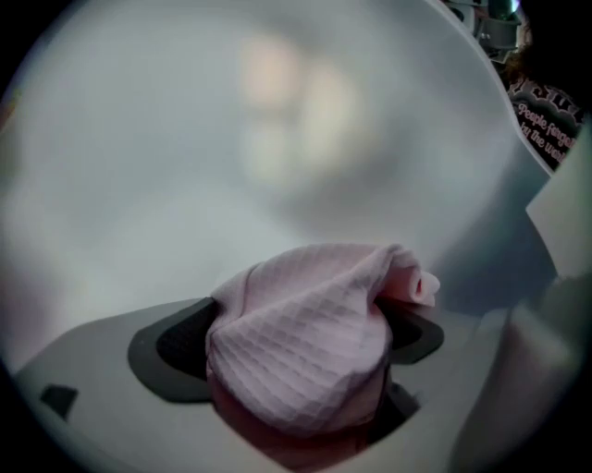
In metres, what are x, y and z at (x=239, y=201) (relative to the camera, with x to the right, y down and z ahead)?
(-0.194, -0.108, 0.446)

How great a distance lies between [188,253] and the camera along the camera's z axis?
49.3cm

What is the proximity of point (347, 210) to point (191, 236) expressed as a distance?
22.82 inches

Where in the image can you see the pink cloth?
(304,343)

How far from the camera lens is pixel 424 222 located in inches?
12.18

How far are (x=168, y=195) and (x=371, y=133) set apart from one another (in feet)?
2.63

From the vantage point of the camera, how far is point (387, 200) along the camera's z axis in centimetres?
33.0

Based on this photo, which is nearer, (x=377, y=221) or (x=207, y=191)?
(x=377, y=221)

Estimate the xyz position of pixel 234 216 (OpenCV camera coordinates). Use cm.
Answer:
(-21.2, -5.9, 45.1)

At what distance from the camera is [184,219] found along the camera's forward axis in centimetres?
48.9

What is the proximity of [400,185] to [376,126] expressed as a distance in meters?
0.17

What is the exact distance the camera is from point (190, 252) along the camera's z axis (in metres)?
0.49

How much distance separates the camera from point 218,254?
46.8cm

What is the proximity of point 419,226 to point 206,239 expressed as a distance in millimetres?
702

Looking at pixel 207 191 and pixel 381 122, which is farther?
pixel 207 191

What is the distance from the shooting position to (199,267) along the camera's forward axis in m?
0.49

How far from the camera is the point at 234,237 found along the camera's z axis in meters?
0.45

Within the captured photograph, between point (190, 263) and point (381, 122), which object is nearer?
point (381, 122)
